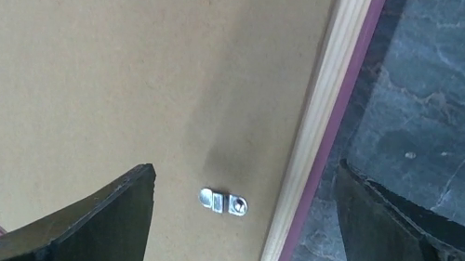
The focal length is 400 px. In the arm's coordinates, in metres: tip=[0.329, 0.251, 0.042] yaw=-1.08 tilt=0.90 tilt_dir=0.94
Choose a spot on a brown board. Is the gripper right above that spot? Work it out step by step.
Brown board: at (89, 36)
Spot straight below the gripper: (260, 165)
Error right in the image ≈ -0.096 m
Error up in the image ≈ 0.056 m
Image right, in the arm's axes = (cos(yaw), sin(yaw)) = (cos(-1.08), sin(-1.08)) = (0.471, -0.882)
Image up, in the arm's axes = (-sin(yaw), cos(yaw)) = (0.882, 0.471)
Move = error right × image right + error up × image up = -0.096 × (0.471, -0.882) + 0.056 × (0.882, 0.471) = (0.004, 0.111) m
New position = tip + move = (0.329, 0.251) + (0.004, 0.111) = (0.333, 0.362) m
Length of the move = √(0.004² + 0.111²) = 0.111 m
Lined up (within 0.02 m)? 0.111 ≥ 0.02, so no
